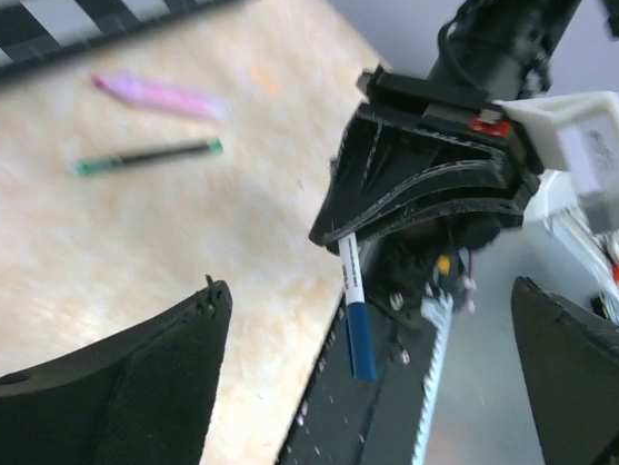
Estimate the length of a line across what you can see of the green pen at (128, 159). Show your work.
Real size ≈ 11.8 cm
Endpoints: (72, 169), (221, 144)
Size in the image = sqrt((221 - 72)^2 + (169 - 144)^2) = 151 px
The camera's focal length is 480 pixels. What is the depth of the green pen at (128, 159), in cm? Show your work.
Depth = focal length * real size / size in the image = 480 * 11.8 / 151 = 37.5 cm
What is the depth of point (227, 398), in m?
0.330
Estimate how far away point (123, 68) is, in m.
0.378
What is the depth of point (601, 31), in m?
0.619
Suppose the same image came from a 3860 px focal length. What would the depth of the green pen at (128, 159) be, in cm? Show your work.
Depth = focal length * real size / size in the image = 3860 * 11.8 / 151 = 301.6 cm
